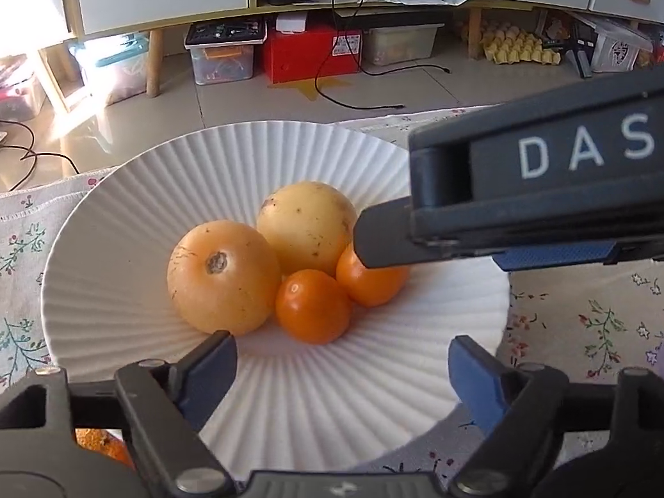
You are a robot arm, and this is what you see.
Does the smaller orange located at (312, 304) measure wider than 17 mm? yes
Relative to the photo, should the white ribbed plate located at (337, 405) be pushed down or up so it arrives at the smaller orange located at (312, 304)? up
